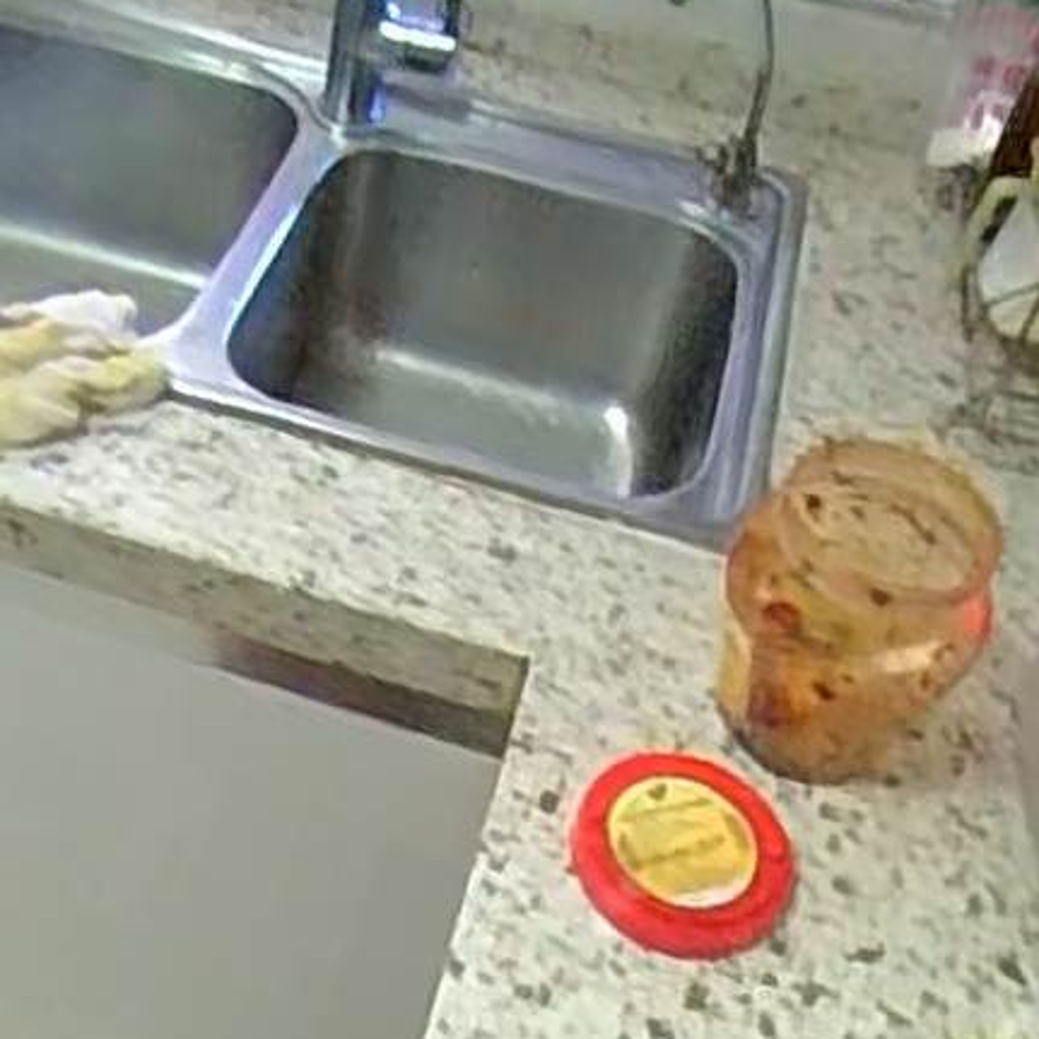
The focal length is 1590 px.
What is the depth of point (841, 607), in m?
0.694
